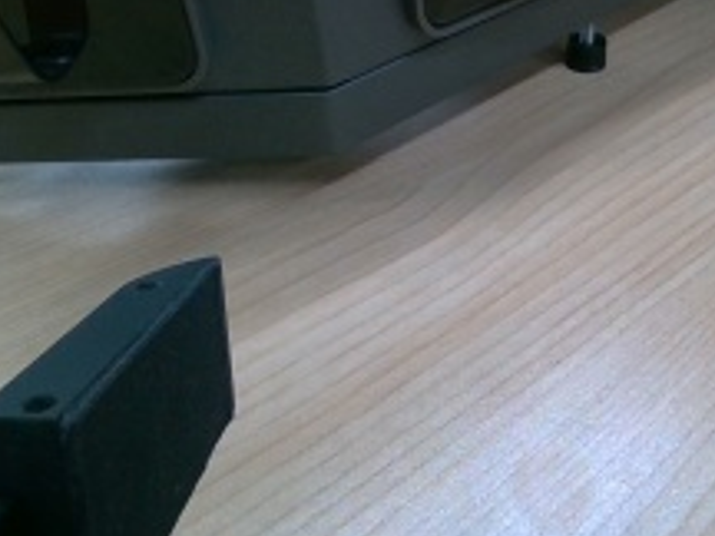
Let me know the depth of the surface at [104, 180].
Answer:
198 millimeters
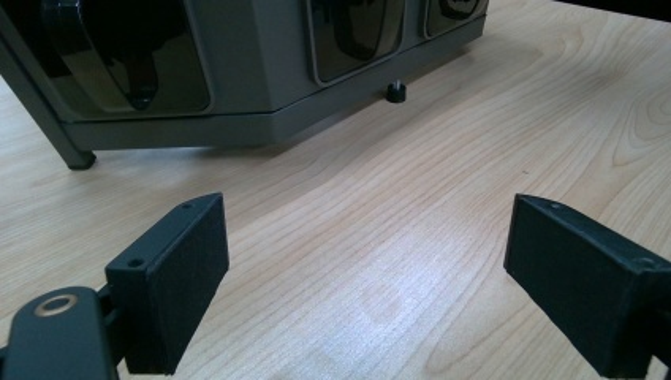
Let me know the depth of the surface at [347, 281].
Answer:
127 millimeters
